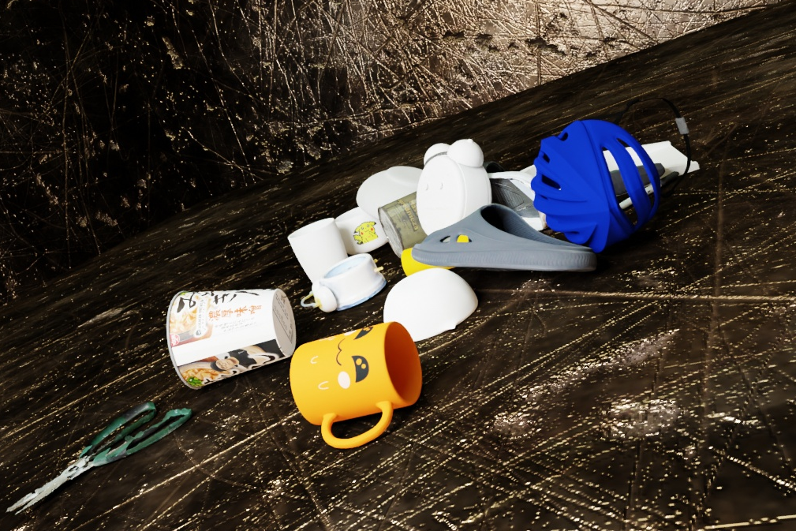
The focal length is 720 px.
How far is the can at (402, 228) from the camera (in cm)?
115.0
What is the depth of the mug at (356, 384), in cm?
65.7
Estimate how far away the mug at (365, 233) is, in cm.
130.2
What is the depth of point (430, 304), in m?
0.82
